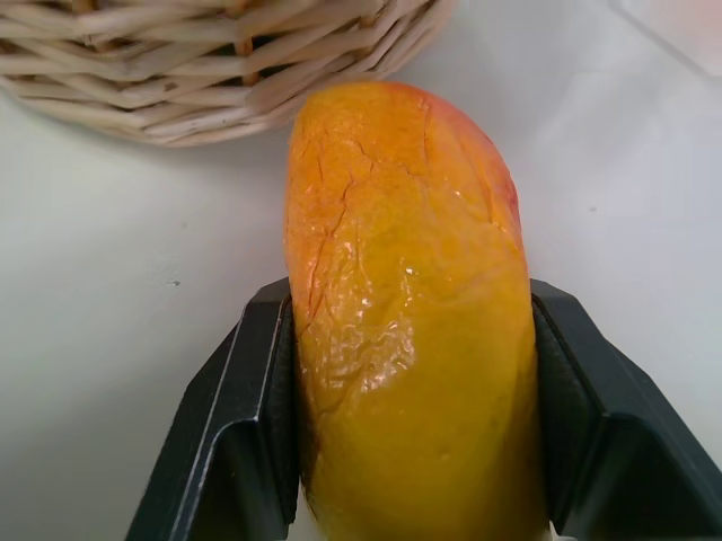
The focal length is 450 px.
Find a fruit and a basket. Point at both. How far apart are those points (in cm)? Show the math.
Fruit: at (404, 250), depth ≈ 6.3 cm
Basket: at (159, 72), depth ≈ 9.8 cm
Difference across the image ≈ 6.5 cm
Depth difference = 9.8 − 6.3 = 3.5 cm
Straight-line distance = √(difference across the image² + depth difference²) = √(6.5² + 3.5²) = 7.4 cm
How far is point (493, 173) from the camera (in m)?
0.07
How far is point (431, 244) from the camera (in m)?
0.06
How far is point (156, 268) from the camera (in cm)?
11.2
